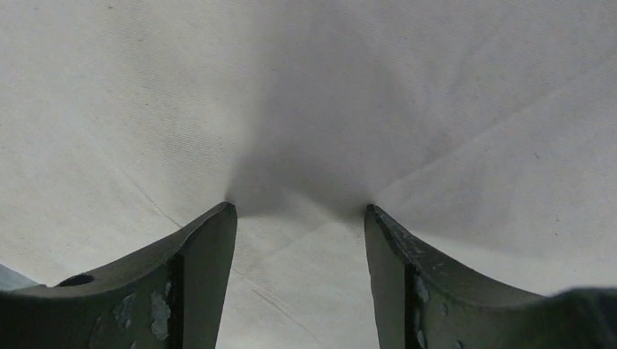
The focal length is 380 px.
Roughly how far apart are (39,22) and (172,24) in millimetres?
43

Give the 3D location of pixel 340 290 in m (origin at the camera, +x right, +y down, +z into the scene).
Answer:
(0.014, 0.051, 0.169)

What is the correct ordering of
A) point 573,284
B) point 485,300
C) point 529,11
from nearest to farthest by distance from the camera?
point 485,300 < point 529,11 < point 573,284

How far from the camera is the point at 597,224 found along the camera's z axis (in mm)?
138

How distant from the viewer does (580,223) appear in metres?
0.14

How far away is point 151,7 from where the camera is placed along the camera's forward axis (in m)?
0.11

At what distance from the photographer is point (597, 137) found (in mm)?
120

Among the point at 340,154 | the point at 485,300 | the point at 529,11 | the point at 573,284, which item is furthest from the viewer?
the point at 573,284

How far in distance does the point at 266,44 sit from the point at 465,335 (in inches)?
3.74

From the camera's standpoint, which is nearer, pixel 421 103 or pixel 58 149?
pixel 421 103

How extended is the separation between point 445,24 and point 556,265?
0.11 m

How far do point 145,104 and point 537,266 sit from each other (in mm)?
160

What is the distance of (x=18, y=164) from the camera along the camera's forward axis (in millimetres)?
150

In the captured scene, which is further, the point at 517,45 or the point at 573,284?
the point at 573,284

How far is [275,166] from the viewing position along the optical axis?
13.9cm

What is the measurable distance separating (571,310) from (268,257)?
0.449 ft

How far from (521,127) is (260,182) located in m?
0.09

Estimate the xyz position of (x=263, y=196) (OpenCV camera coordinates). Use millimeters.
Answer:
(-17, 8, 146)

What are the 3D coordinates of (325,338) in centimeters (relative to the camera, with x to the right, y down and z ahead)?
(0.9, 8.0, 18.8)

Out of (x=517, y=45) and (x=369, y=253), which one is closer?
(x=517, y=45)

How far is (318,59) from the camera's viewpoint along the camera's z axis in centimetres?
11.6

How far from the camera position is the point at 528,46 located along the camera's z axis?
108 millimetres

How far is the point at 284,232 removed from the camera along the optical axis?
0.15 meters
